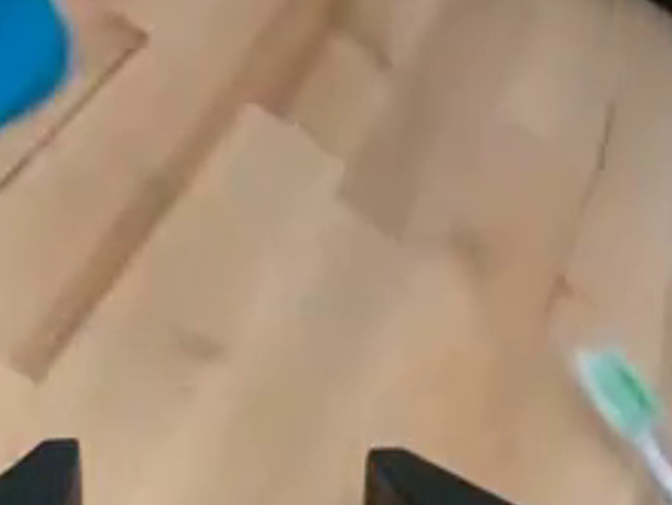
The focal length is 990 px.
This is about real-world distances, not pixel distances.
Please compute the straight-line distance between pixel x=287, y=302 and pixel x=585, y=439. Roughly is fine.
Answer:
11 cm.
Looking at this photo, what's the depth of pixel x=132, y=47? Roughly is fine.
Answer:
35 cm.
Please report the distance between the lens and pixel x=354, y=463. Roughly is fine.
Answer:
29 cm.
